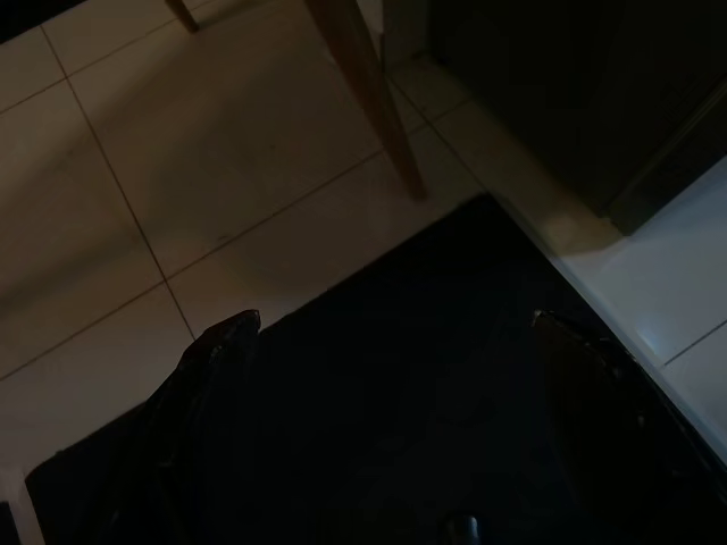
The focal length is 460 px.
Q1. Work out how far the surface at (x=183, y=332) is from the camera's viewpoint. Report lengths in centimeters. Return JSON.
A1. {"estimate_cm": 71.4}

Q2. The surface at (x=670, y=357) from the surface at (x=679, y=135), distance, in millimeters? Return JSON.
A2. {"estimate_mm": 301}

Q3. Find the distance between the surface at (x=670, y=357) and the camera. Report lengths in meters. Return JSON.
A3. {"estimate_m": 0.607}

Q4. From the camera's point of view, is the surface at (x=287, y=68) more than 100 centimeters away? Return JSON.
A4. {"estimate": false}

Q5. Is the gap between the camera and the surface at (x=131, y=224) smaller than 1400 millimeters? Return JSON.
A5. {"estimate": true}

